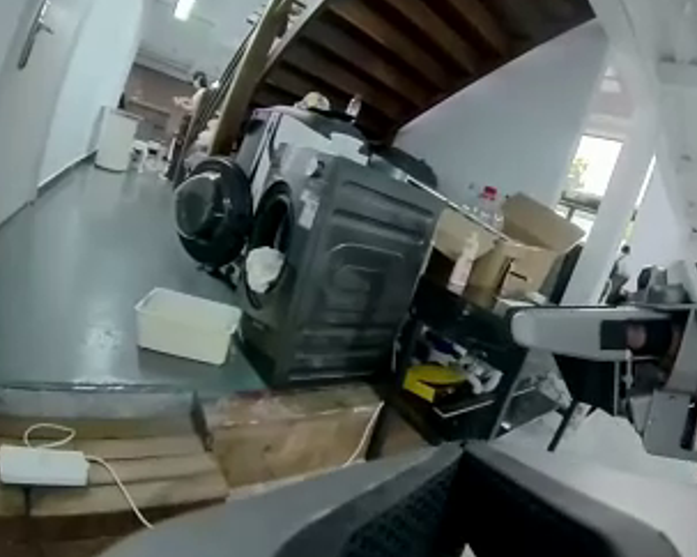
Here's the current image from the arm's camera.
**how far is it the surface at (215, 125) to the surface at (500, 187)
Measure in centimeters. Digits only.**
239.3

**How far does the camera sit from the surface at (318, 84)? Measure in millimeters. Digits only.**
2718

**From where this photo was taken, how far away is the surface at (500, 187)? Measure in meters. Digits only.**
2.173

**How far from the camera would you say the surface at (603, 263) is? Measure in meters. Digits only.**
2.258

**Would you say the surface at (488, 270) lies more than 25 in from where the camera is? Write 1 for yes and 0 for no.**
1

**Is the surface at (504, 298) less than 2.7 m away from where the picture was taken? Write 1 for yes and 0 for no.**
1

